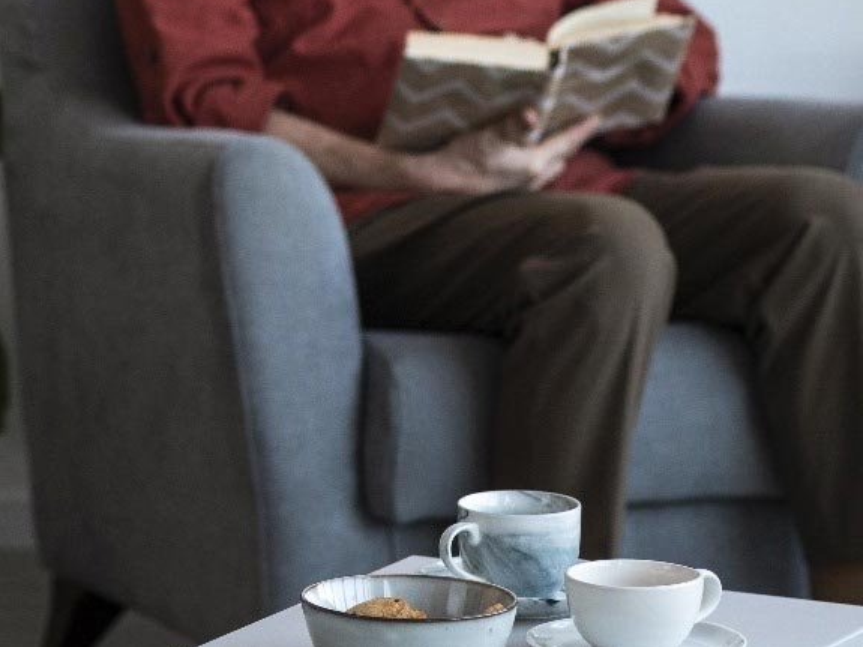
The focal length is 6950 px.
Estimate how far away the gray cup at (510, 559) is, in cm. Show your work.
Opposite edges: (438, 550), (580, 550)
Actual span: about 8.1 cm
Span in pixels = 580 - 438 = 142 px
Depth = focal length * actual span / span in pixels = 6950 * 8.1 / 142 = 396.4 cm
